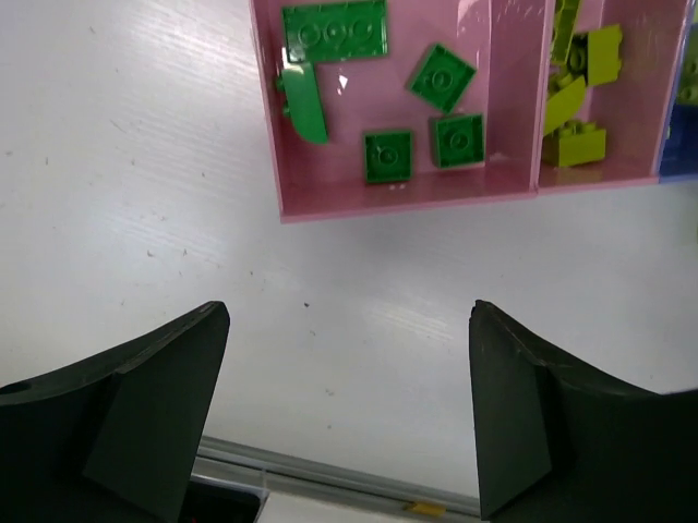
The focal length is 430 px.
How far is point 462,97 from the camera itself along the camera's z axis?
29.0cm

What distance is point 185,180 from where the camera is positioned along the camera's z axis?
302 millimetres

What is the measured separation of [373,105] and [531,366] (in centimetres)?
23.7

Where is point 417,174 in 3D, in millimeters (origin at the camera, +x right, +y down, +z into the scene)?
(49, -65, 306)

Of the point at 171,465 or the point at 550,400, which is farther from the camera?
the point at 171,465

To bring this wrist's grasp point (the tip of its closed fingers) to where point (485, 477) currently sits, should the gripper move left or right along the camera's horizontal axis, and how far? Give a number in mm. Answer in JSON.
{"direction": "right", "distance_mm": 46}

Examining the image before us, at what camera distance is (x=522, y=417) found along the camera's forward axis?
9.5cm

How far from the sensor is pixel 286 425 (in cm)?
39.5

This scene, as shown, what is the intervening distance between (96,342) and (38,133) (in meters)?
0.164

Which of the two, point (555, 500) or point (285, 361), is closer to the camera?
point (555, 500)

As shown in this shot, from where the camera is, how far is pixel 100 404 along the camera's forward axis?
0.077 m

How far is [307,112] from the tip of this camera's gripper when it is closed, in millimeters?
155

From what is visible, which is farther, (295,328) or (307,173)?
(295,328)

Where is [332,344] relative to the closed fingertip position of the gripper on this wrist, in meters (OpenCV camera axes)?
(-0.008, 0.051, 0.214)

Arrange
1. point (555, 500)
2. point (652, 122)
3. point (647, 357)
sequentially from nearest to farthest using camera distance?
point (555, 500) → point (652, 122) → point (647, 357)

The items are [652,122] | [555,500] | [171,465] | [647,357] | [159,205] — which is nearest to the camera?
[555,500]

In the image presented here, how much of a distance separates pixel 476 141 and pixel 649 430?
0.259 metres

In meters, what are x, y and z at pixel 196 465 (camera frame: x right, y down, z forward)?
(-0.146, 0.192, 0.408)

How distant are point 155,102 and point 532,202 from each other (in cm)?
27.9

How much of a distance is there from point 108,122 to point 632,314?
44.2 centimetres

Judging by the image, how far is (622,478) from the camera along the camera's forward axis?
0.060m

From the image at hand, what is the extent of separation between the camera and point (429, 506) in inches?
17.81

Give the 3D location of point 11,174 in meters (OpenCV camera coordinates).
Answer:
(-0.232, -0.062, 0.291)

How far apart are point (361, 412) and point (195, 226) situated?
0.221 m

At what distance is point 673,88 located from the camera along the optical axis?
0.233m

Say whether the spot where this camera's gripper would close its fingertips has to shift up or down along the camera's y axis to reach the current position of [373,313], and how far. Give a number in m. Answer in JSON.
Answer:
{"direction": "down", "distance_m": 0.023}

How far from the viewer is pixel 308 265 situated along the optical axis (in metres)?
0.334
